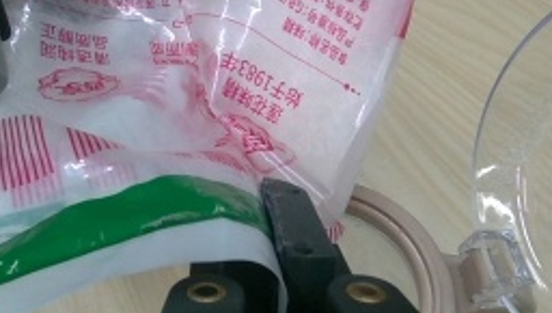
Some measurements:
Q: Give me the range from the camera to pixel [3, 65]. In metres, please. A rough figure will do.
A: Roughly 0.10 m.
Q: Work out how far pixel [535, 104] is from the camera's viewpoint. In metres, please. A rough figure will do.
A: About 0.31 m.
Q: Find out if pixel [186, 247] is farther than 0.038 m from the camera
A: yes
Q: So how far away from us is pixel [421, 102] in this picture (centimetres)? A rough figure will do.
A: Estimated at 31 cm.
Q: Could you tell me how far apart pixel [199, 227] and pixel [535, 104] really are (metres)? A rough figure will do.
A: Approximately 0.28 m.
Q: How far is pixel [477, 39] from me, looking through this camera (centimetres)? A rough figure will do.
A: 34 cm, roughly.
